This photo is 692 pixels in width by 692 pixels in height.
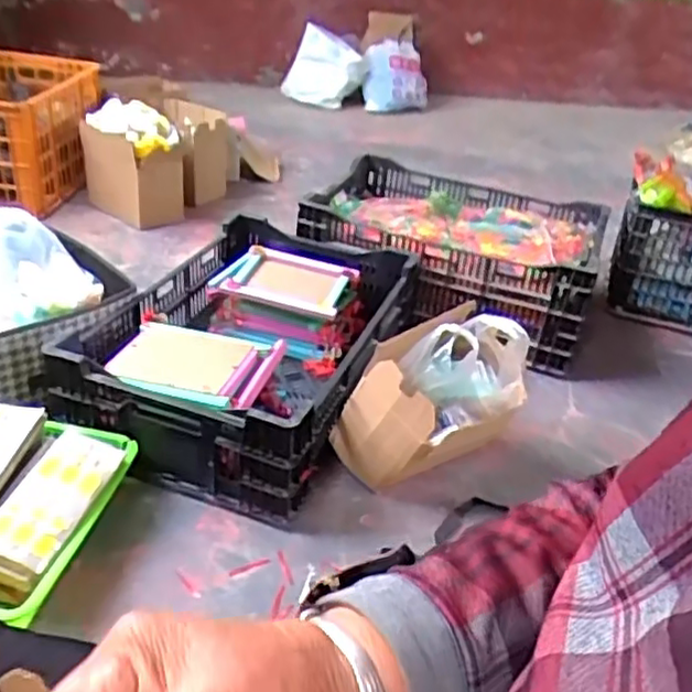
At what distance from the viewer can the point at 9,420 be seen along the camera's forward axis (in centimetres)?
102.9

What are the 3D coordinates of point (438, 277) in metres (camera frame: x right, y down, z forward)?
(0.181, -0.135, 1.433)

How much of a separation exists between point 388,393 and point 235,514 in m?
0.289

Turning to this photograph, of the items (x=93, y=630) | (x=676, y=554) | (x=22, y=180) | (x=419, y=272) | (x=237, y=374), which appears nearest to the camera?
(x=676, y=554)

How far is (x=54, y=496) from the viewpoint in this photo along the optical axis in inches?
36.62

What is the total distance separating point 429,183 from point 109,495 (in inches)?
44.78

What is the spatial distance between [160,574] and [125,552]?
69 mm

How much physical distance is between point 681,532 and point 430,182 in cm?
163.1

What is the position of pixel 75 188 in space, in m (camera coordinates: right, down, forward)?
(-0.823, -0.478, 2.220)

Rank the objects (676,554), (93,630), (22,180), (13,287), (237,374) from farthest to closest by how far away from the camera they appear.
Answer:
(22,180)
(13,287)
(237,374)
(93,630)
(676,554)

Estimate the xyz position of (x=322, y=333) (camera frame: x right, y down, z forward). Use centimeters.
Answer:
(-4.5, -2.4, 139.5)

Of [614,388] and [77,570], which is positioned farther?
[614,388]

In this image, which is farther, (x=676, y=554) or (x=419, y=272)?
(x=419, y=272)

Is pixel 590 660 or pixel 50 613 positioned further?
pixel 50 613

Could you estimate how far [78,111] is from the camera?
241.9cm

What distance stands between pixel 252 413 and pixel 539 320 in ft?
2.336

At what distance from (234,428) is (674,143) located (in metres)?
1.332

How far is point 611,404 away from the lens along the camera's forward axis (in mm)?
1391

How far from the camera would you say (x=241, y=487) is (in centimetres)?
104.5

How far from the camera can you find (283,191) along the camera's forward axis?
2154 mm

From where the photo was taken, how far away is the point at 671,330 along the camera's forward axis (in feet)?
5.340

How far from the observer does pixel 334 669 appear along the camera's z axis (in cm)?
26.1

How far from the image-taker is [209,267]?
144.3 centimetres
